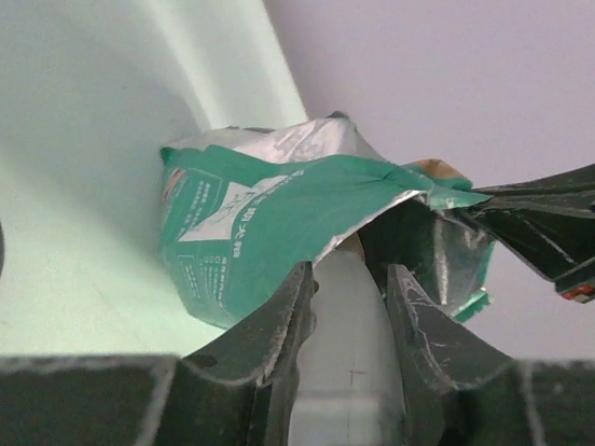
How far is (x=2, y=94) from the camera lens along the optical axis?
0.383 m

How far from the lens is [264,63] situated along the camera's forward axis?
26.93 inches

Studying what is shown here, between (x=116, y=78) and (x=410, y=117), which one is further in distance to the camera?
(x=410, y=117)

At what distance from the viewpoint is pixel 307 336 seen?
0.110 m

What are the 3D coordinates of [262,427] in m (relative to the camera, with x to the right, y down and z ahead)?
(-0.004, 0.027, 0.062)

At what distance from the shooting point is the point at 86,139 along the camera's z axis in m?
0.431

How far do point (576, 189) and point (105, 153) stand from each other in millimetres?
387

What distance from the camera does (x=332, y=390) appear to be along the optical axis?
0.099 metres

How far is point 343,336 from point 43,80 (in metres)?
0.397

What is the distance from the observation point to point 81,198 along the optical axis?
0.415 m

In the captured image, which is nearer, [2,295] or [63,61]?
[2,295]

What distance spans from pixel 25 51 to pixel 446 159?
1.924 ft

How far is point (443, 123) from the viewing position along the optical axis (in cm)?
73.2

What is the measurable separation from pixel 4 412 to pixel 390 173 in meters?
0.190

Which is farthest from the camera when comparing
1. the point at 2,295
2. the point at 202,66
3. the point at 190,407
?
the point at 202,66

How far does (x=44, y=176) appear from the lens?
395 mm

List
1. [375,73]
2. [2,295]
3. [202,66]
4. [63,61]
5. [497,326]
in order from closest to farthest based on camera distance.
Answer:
1. [2,295]
2. [63,61]
3. [202,66]
4. [375,73]
5. [497,326]

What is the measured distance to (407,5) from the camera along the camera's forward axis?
688mm

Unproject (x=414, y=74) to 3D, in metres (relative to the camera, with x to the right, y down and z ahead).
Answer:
(0.189, -0.239, 0.724)

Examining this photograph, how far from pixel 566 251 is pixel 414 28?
1.772ft

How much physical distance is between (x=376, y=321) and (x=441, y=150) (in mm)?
685

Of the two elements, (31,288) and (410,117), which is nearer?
(31,288)

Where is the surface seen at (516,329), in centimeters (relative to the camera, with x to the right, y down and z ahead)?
(40.6, 19.7, 81.1)
